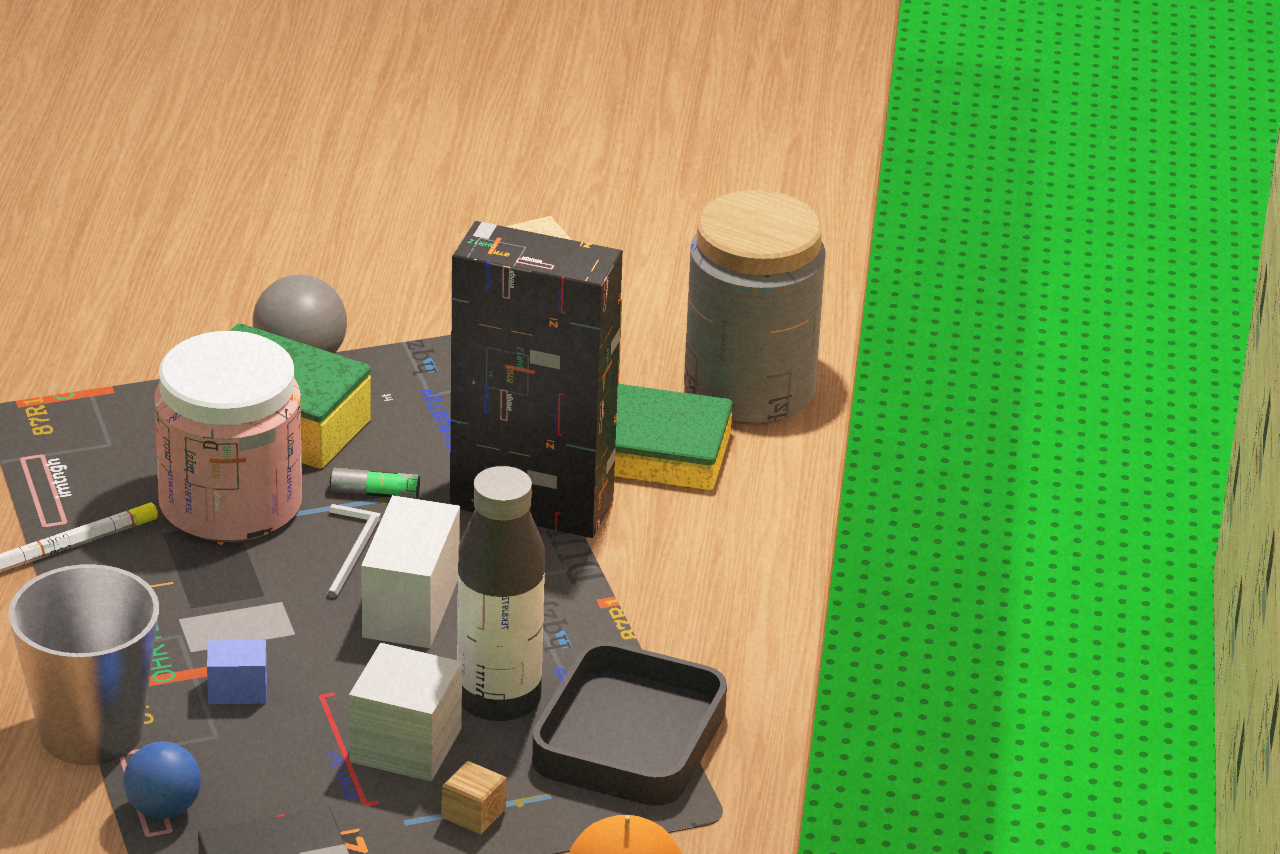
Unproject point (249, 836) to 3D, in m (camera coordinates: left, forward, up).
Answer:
(0.198, 2.040, -0.208)

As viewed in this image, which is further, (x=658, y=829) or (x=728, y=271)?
(x=728, y=271)

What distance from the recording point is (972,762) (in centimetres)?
319.3

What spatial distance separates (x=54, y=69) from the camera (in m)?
2.703

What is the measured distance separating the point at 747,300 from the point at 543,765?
350 millimetres

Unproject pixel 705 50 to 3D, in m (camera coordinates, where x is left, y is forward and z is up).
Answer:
(-0.045, 2.753, 0.258)

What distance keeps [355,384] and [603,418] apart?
0.558 feet

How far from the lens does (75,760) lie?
2119 mm

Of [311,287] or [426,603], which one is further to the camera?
[311,287]

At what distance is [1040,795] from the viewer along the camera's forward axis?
10.378 feet

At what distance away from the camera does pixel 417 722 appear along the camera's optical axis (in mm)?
2100

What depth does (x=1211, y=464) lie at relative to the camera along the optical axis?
11.593 ft

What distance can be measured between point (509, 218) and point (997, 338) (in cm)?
118.6

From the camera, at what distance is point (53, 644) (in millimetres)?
2136

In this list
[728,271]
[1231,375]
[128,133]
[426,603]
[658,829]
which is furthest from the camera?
[1231,375]

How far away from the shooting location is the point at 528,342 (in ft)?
7.324

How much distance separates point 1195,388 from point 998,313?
0.668 feet
